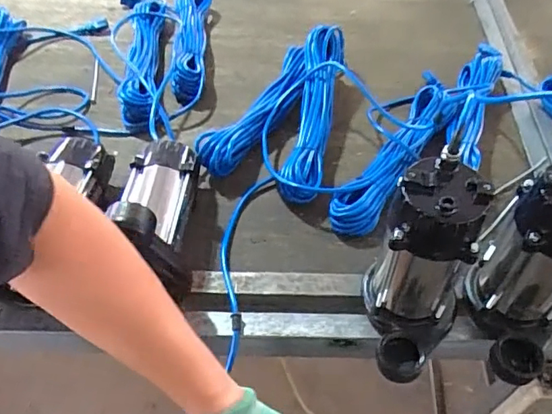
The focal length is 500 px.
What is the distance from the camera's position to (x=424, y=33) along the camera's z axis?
3.383 feet

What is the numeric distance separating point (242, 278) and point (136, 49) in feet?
1.98

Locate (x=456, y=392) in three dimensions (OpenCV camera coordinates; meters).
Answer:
(0.514, 0.526, 1.384)

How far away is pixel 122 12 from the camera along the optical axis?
1.11m

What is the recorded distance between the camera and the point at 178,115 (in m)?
0.90

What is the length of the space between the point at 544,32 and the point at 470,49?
265mm

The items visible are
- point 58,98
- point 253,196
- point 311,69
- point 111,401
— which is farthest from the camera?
point 111,401

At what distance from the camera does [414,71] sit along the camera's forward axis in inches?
41.78

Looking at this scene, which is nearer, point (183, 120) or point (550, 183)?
point (550, 183)

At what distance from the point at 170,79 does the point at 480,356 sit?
0.69m

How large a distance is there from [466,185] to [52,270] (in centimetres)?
38.6

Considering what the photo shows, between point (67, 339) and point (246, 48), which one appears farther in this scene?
point (246, 48)

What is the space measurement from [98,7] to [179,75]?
0.39m

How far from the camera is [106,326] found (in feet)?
1.41

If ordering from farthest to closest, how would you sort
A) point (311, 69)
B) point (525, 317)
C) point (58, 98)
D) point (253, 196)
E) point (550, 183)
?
point (58, 98) → point (311, 69) → point (253, 196) → point (525, 317) → point (550, 183)

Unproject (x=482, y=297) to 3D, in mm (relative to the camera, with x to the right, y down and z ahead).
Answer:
(273, 119, 640)

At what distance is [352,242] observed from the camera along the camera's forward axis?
72.8 cm

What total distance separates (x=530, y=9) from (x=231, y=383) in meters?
1.17

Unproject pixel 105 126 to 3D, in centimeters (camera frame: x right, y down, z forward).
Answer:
(-29.7, -14.1, 88.7)

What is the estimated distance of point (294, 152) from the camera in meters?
0.80

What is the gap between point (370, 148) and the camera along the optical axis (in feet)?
2.79

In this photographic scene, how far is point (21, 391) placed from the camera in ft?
4.20

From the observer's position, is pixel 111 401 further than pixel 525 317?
Yes
